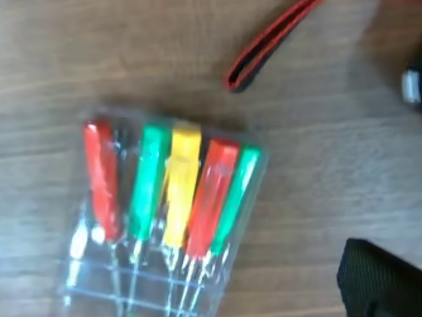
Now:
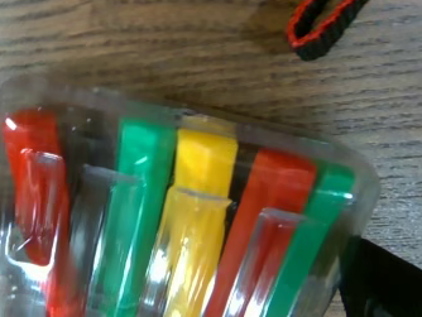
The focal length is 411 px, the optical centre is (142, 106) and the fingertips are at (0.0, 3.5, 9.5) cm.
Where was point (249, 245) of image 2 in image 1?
[209, 186]
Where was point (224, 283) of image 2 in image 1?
[197, 208]
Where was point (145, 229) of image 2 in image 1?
[157, 181]
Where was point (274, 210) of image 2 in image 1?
[220, 168]
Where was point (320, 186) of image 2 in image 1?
[243, 155]
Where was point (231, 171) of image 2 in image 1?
[199, 148]
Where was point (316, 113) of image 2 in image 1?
[243, 120]
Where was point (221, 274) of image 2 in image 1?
[195, 204]
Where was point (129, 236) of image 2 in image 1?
[149, 185]
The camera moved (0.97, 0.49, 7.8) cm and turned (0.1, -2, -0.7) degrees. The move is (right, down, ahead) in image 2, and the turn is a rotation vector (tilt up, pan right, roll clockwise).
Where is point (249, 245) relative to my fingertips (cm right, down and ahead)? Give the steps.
Same point in image 1: (209, 186)
Lens distortion: small
With the camera's turn undone = (209, 186) rotated by (-0.1, 2, 0.7) degrees = (223, 188)
Shift in y = 188 − 245 = -57 px
Pixels from centre = 188 − 106 = 82 px
Depth = (focal length × move down − pixels from centre × move ahead) ÷ shift = (411 × 0.49 − 82 × 7.8) ÷ (-57) = (201.39 − 639.6) ÷ (-57) = -438.21 ÷ (-57) = 7.7 cm
Right of the camera = (x − centre x) × depth ÷ focal length = (249 − 142) × 7.7 ÷ 411 = 2.0 cm
Down from the camera = (y − centre y) × depth ÷ focal length = (245 − 106) × 7.7 ÷ 411 = 2.6 cm
From the fingertips = (right, down, depth) − fingertips = (2.0, 2.6, 7.7) − (0.0, 3.5, 9.5) = (2.0, -0.9, -1.8) cm
Between the fingers? maybe
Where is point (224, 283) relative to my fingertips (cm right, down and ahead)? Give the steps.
Same point in image 1: (197, 208)
Lens distortion: small
With the camera's turn undone = (197, 208) rotated by (-0.1, 2, 0.7) degrees = (210, 210)
Shift in y = 210 − 283 = -73 px
Pixels from centre = 210 − 106 = 104 px
Depth = (focal length × move down − pixels from centre × move ahead) ÷ shift = (411 × 0.49 − 104 × 7.8) ÷ (-73) = (201.39 − 811.2) ÷ (-73) = -609.81 ÷ (-73) = 8.4 cm
Right of the camera = (x − centre x) × depth ÷ focal length = (224 − 142) × 8.4 ÷ 411 = 1.7 cm
Down from the camera = (y − centre y) × depth ÷ focal length = (283 − 106) × 8.4 ÷ 411 = 3.6 cm
From the fingertips = (right, down, depth) − fingertips = (1.7, 3.6, 8.4) − (0.0, 3.5, 9.5) = (1.7, 0.1, -1.1) cm
Between the fingers? yes
